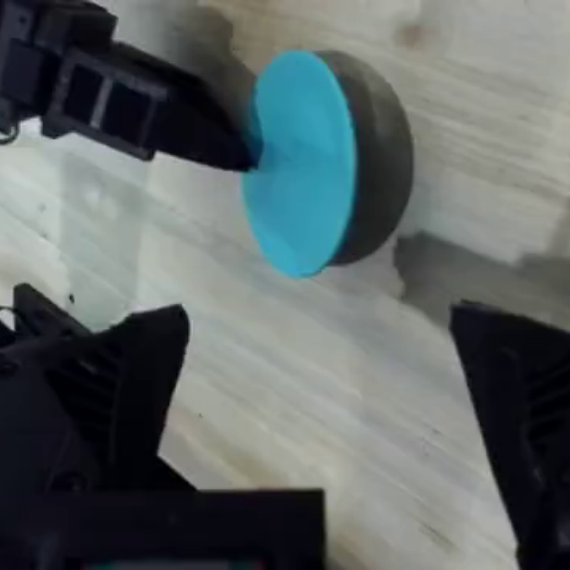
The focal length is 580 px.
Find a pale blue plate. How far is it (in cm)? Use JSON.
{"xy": [300, 189], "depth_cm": 31.7}
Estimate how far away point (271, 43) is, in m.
0.32
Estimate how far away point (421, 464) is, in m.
0.33
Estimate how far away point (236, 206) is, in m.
0.37
